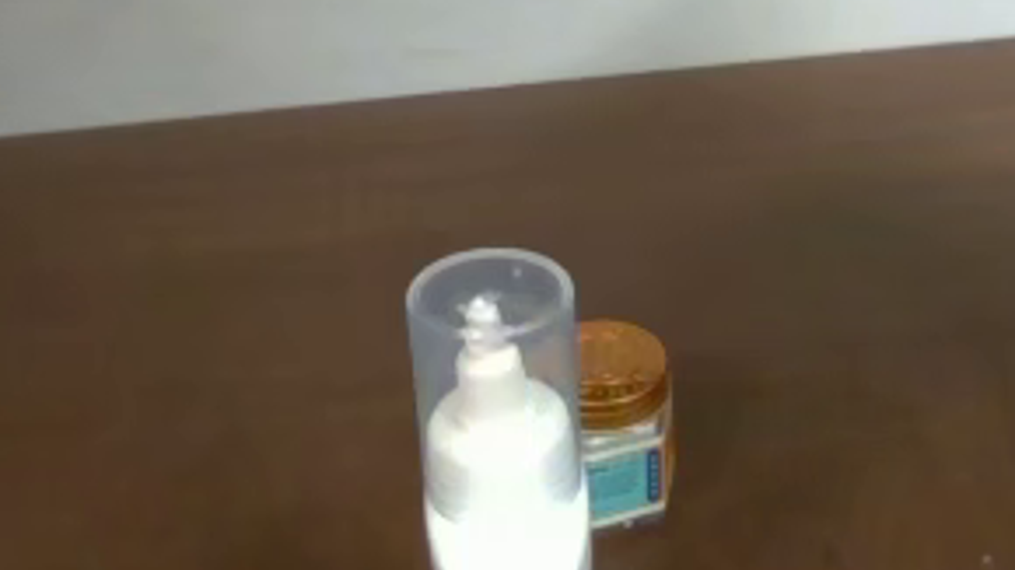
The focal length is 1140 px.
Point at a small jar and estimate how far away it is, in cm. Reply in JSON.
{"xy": [621, 354], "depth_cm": 31.7}
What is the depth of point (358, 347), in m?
0.429
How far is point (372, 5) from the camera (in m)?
0.610
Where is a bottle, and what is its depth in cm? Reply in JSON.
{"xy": [491, 298], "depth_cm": 19.2}
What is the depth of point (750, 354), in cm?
40.3
